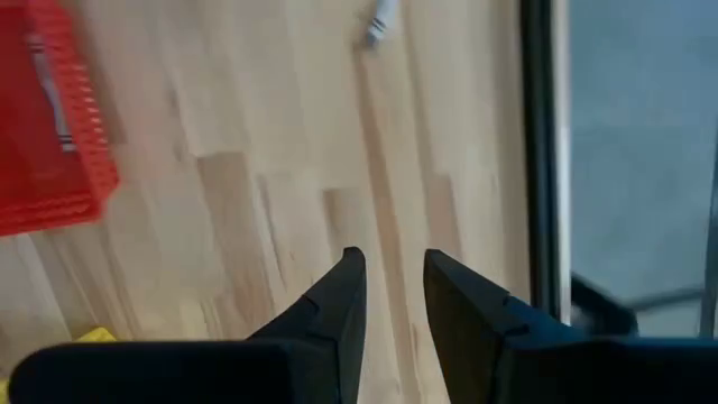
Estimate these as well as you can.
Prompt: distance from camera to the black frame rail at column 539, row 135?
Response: Around 30.7 centimetres

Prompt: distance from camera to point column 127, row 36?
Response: Around 25.6 centimetres

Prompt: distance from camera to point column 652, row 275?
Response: Around 151.0 centimetres

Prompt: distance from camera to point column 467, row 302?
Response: Around 7.2 centimetres

